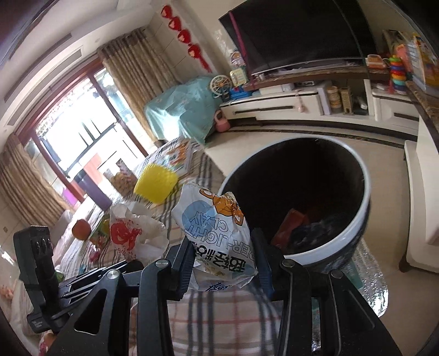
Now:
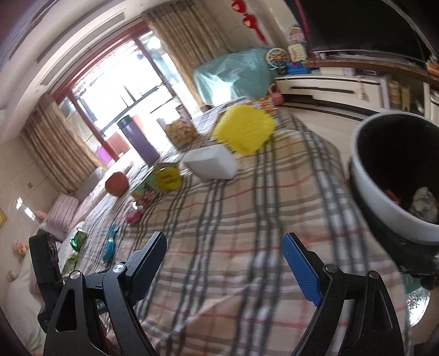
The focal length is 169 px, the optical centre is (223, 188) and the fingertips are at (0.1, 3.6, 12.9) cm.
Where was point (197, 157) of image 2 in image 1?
[119, 215]
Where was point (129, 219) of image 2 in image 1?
[91, 258]
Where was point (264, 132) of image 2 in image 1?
[167, 185]
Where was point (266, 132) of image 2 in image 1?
[168, 185]
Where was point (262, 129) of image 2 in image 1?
[164, 184]
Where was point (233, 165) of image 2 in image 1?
[145, 216]
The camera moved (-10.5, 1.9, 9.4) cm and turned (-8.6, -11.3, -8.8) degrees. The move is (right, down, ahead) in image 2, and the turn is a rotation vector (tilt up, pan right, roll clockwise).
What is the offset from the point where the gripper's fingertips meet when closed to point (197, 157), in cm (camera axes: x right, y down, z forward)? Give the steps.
Match in image 1: (119, 215)
Lens distortion: too large to triangulate
Estimated depth ≈ 24.8 cm
Right of the camera = (x - centre x) · depth / focal length = (197 - 223) · 24.8 / 169 = -3.8 cm
Down from the camera = (y - centre y) · depth / focal length = (157 - 188) · 24.8 / 169 = -4.5 cm
Offset = (right, down, depth) - fingertips = (-3.8, -4.5, 24.8) - (0.1, 3.6, 12.9) = (-3.9, -8.1, 11.9) cm
Is that point where the fingertips would close? no
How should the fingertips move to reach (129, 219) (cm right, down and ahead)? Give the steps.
Match in image 1: (91, 258)
Lens distortion: too large to triangulate
Estimated depth ≈ 30.1 cm
Right of the camera ≈ -18.8 cm
Down from the camera ≈ 6.3 cm
Offset = (right, down, depth) - fingertips = (-18.8, 6.3, 30.1) - (0.1, 3.6, 12.9) = (-18.9, 2.7, 17.2) cm
Is that point where the fingertips would close? no
